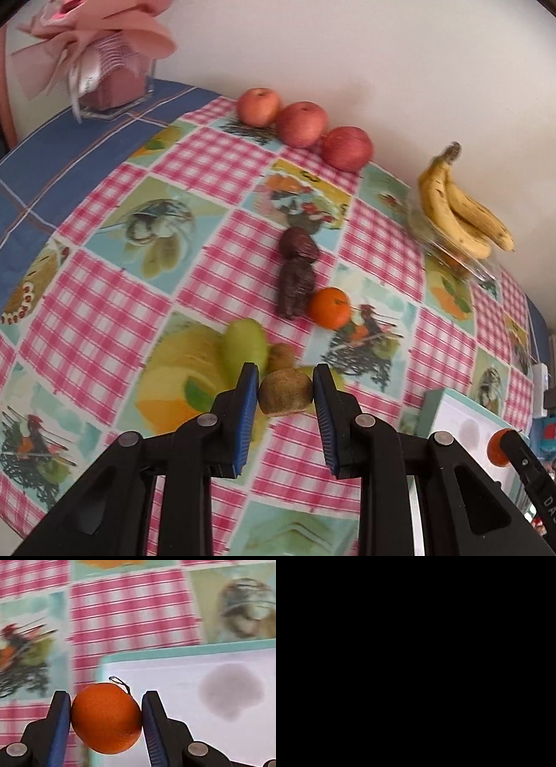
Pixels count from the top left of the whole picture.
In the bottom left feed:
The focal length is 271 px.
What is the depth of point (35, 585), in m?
0.301
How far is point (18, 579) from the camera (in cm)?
31.0
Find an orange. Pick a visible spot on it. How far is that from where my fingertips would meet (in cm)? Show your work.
Where the fingertips would meet: pixel (105, 704), depth ~ 12.9 cm
Orange: pixel (105, 718), depth ~ 11.5 cm
Ahead = object depth - fingertip depth = 11.5 - 12.9 = -1.4 cm
Right of the fingertips ~ 0.0 cm
Down from the fingertips ~ 0.3 cm
Total distance = sqrt(ahead**2 + right**2 + down**2) = sqrt((-1.4)**2 + 0.0**2 + 0.3**2) = 1.4 cm
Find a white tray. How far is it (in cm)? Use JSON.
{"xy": [275, 730], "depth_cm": 19.0}
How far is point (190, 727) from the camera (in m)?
0.207
